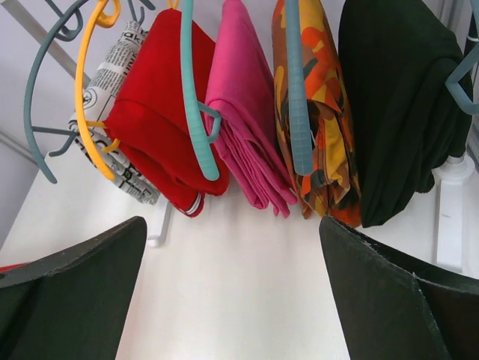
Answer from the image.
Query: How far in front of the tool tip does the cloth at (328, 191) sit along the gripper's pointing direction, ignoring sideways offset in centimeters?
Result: 15.5 cm
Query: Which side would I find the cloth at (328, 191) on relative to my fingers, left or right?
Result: right
